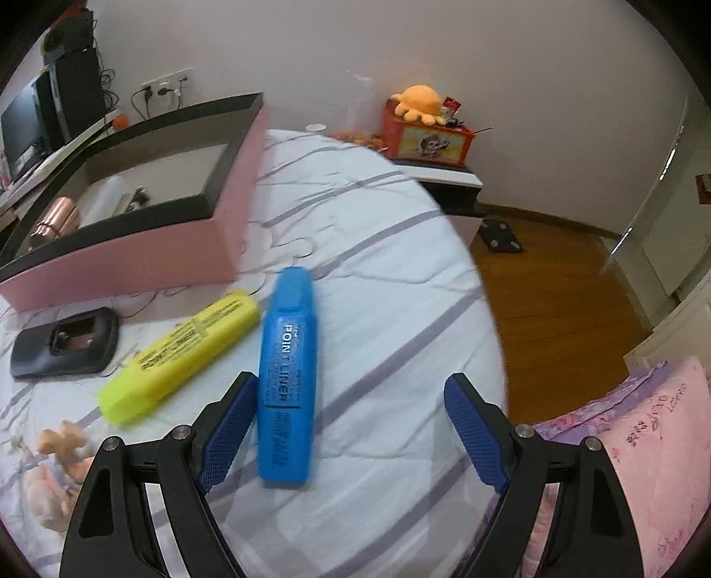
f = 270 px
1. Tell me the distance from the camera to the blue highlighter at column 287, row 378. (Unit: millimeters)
107 millimetres
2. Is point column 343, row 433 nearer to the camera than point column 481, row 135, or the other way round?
point column 343, row 433
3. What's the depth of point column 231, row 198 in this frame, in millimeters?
142 millimetres
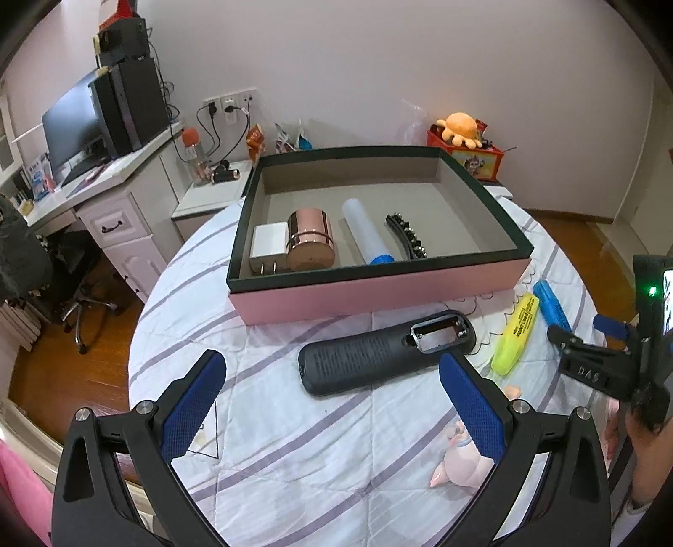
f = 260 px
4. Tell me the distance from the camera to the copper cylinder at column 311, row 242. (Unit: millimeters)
223 millimetres
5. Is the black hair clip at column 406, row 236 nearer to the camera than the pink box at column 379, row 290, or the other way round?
the pink box
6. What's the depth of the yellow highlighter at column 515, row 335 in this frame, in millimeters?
184 millimetres
